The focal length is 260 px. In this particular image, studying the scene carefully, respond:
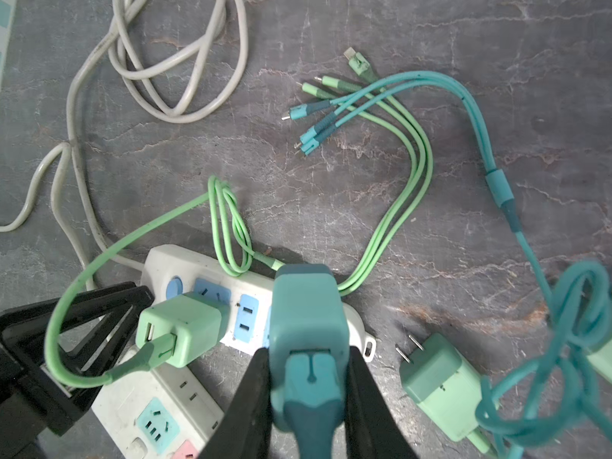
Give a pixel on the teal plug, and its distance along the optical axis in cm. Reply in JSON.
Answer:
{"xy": [306, 310], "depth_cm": 8.6}

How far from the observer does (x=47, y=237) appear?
11.62 inches

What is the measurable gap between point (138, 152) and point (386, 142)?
9.39 inches

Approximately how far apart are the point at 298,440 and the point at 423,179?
0.568 feet

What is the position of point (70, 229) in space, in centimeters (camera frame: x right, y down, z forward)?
(-23.8, 0.0, 26.3)

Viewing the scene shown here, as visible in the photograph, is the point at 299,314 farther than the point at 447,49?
No

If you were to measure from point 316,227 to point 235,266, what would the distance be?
0.232 feet

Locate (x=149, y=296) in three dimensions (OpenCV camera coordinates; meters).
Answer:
(-0.130, 0.052, 0.217)

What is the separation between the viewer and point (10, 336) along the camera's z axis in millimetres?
148

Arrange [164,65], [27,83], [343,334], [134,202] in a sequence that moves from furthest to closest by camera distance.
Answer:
1. [27,83]
2. [134,202]
3. [164,65]
4. [343,334]

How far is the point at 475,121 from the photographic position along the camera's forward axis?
0.17 metres

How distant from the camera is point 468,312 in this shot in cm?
18.5

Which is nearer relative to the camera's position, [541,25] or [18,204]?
[541,25]

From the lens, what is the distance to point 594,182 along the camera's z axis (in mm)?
162

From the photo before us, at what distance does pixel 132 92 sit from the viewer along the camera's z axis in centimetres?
24.9

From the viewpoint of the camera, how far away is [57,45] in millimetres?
282

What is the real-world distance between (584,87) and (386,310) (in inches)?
7.55

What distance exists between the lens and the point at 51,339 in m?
0.15
